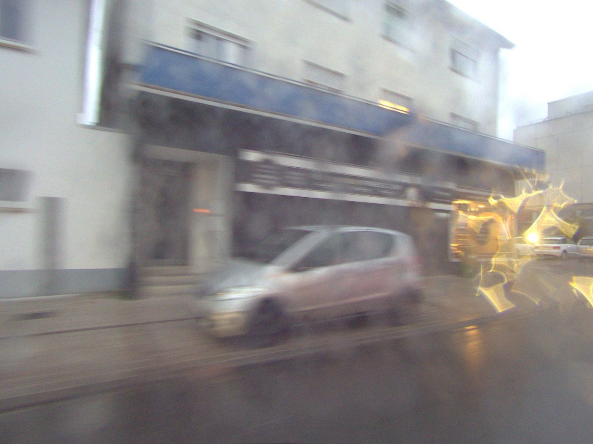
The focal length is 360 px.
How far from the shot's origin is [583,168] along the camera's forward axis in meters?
31.8

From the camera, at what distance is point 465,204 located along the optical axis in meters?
13.1

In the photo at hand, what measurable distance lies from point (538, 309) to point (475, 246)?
174 inches

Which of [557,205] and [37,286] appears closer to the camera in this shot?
[37,286]

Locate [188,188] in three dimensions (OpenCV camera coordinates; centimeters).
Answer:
(-270, -80, 899)

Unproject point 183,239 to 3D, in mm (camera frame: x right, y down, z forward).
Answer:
(-2798, 423, 8933)

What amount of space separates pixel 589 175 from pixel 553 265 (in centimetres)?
1208

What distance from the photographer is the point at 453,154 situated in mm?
11921

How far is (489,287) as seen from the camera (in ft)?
31.7

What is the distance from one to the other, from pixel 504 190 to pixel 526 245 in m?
15.7

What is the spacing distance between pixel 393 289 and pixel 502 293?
14.5 feet

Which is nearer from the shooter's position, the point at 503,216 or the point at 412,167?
the point at 412,167

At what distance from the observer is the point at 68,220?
7390 mm

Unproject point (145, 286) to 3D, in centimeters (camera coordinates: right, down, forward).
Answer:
(-325, 135, 773)

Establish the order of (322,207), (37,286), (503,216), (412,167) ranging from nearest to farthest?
(37,286) < (322,207) < (412,167) < (503,216)

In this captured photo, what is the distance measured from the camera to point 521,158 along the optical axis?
46.9 ft

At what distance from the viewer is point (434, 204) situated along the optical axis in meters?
11.9

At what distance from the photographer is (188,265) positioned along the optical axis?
8.74m

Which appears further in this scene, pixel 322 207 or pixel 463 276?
pixel 463 276

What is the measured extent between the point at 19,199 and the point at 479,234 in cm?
1386

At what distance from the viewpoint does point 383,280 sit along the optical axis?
19.4ft

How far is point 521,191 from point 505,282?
30.1 metres

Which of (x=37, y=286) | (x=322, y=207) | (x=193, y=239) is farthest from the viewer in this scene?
(x=322, y=207)
